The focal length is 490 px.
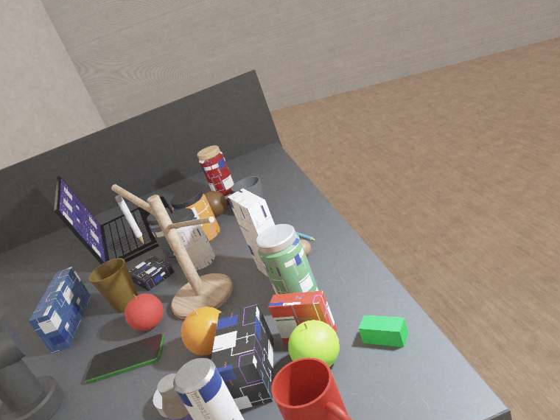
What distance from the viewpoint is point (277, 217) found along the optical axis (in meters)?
1.163

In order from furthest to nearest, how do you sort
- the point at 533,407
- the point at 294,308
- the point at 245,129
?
the point at 245,129 > the point at 533,407 > the point at 294,308

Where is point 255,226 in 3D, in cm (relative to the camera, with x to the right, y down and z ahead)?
(-4.3, 2.9, 85.7)

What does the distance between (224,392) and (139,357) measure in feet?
1.050

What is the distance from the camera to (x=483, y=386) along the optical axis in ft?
1.955

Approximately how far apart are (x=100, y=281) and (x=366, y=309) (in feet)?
1.727

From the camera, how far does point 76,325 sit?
1.022 metres

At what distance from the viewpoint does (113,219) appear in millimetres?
1481

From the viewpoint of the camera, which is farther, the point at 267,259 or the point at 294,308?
the point at 267,259

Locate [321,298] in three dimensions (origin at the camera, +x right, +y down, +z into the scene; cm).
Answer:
(6.1, 12.9, 72.3)

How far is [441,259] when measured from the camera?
1.831m

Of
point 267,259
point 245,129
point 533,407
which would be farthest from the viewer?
point 245,129

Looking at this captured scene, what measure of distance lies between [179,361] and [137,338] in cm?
13.9

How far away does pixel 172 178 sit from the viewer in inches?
63.67

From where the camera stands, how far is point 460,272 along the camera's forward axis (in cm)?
173.3

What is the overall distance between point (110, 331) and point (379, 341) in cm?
54.9

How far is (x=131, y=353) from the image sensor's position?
0.874 meters

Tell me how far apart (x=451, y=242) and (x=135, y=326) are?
1.364 metres

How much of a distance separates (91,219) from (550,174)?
1.821m

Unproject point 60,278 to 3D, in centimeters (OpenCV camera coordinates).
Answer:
(-47.1, 14.7, 105.4)

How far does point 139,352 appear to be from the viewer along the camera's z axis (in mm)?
868
